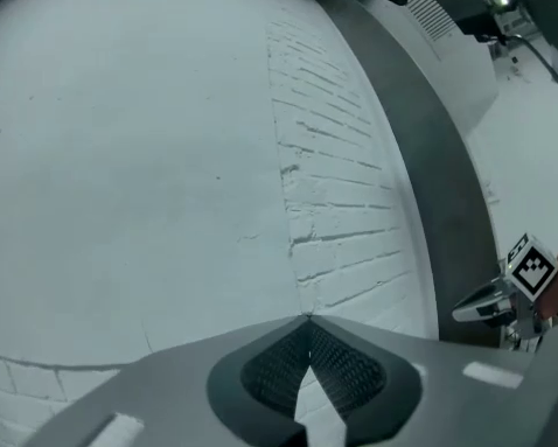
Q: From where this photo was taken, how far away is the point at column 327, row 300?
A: 0.282 m.
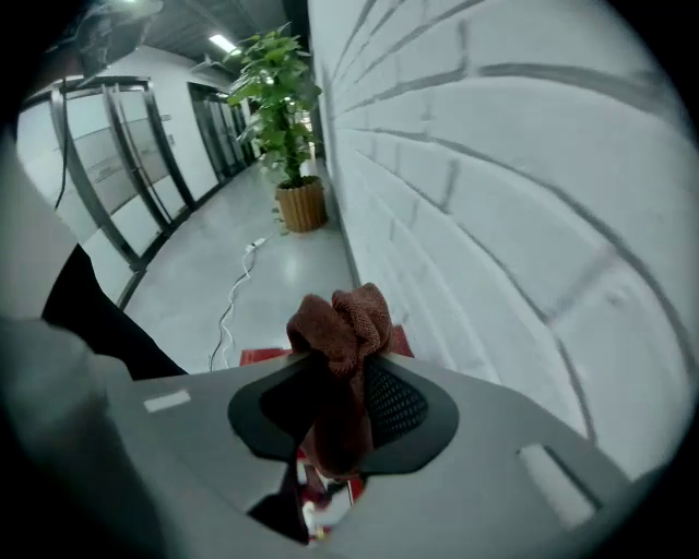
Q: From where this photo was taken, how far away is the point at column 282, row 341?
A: 0.677 m.
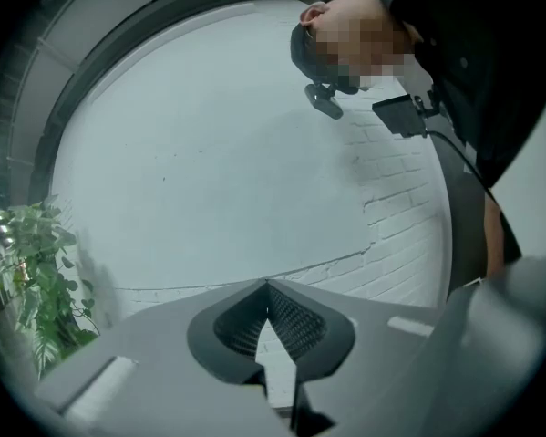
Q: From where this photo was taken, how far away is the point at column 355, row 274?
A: 0.374 m.
